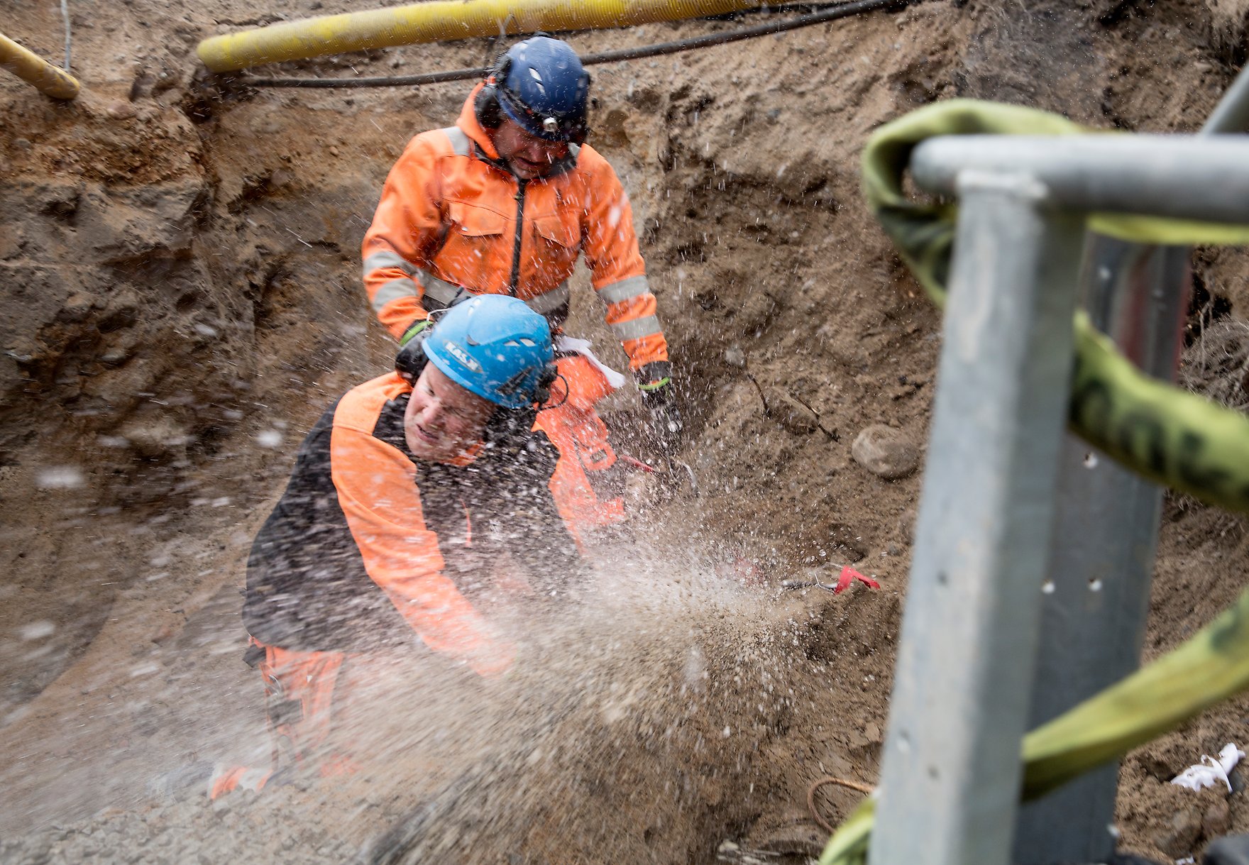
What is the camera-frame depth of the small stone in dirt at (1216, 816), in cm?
255.3
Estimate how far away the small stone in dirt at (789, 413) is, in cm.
492.6
